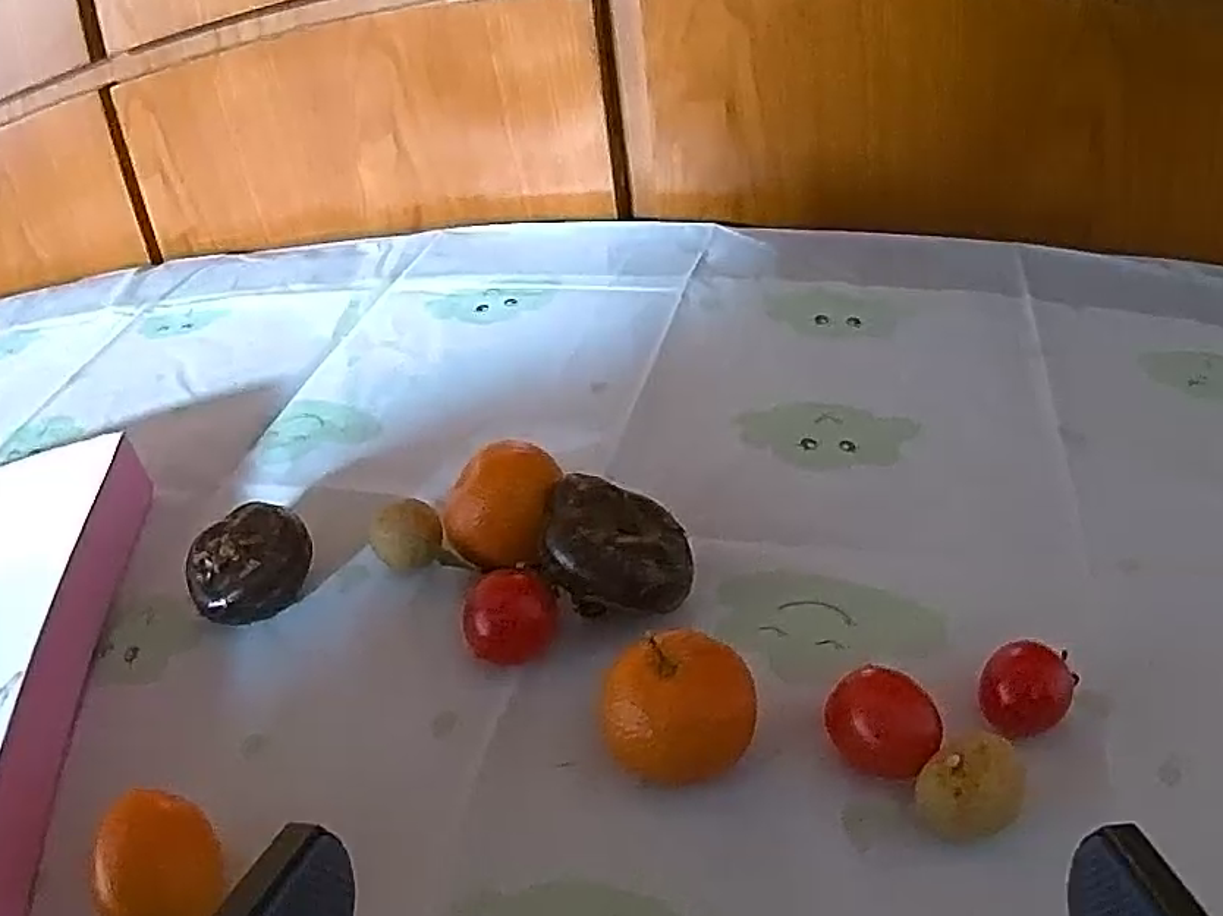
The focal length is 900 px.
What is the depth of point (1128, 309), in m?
0.402
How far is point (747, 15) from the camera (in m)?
0.413
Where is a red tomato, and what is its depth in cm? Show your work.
Pixel: (513, 614)
Opposite edges: (511, 567), (511, 667)
Apparent size = 667 − 567 = 100 px
Actual size ≈ 2.8 cm
Depth = focal length × actual size / apparent size = 900 × 2.8 / 100 = 25.2 cm
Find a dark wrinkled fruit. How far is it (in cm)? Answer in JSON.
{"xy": [247, 559], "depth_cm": 26.1}
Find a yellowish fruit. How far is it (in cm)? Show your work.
Pixel: (967, 786)
Opposite edges: (915, 813), (1023, 765)
Apparent size = √((1023 − 915)² + (813 − 765)²) = 118 px
Actual size ≈ 2.8 cm
Depth = focal length × actual size / apparent size = 900 × 2.8 / 118 = 21.4 cm
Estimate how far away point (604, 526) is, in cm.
25.5
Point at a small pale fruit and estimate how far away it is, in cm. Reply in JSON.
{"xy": [404, 532], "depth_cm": 27.8}
